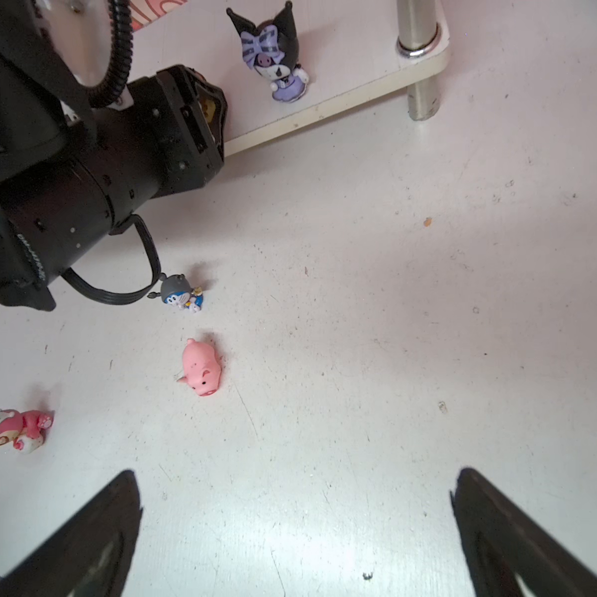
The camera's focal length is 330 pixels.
the loose pig at <199, 366> distance along gripper axis - 18.5 centimetres
the loose pig at <199, 366> left or right of hand - Left
